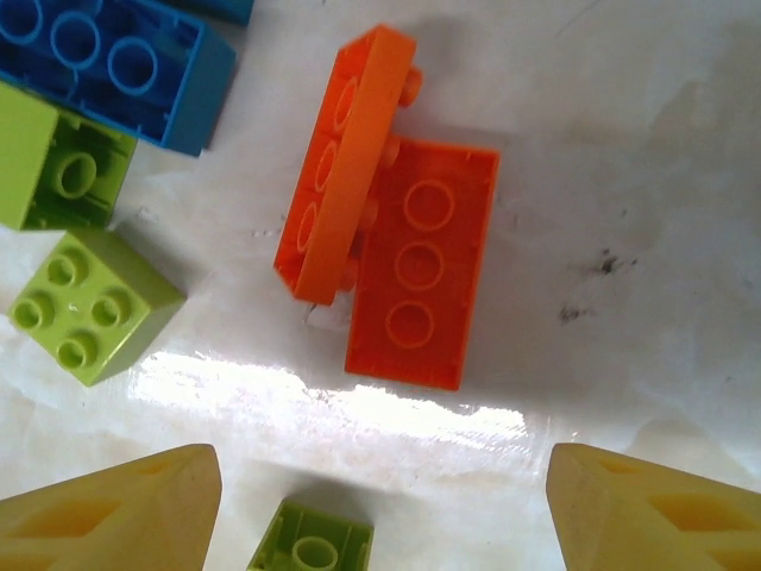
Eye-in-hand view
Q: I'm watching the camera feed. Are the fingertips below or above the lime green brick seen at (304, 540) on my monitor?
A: Above.
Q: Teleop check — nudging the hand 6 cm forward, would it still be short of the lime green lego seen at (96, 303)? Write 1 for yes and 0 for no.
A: 0
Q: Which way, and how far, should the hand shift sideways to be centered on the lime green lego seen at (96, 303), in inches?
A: Left 3.0 in.
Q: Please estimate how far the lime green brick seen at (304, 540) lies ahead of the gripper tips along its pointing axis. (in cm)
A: Around 2.2 cm.
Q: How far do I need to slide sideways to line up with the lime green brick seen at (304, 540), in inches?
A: Left 0.9 in.
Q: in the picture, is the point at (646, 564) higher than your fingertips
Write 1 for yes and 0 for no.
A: 0.
